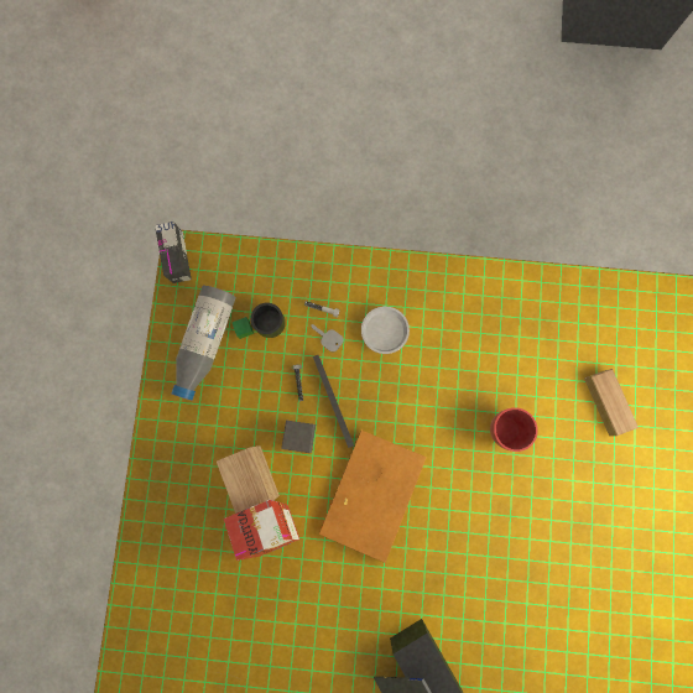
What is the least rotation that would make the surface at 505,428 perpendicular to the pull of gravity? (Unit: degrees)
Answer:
Roughly 0 deg.
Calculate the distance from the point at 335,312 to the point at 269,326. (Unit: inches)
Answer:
Roughly 3.9 in.
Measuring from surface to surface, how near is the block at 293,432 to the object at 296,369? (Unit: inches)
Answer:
Roughly 1.1 in.
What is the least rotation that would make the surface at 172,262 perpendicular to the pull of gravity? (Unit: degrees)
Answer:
Roughly 0 deg.
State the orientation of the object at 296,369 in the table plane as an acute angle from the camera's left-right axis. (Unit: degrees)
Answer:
Roughly 81 deg.
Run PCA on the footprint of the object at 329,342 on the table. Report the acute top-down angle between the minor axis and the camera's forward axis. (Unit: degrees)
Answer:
Roughly 38 deg.
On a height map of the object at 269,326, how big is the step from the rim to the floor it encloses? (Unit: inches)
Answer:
Roughly 1.3 in.
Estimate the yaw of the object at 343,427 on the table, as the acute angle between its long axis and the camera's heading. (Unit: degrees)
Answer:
Roughly 19 deg.
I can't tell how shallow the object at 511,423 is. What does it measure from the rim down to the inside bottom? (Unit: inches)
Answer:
Roughly 2.0 in.
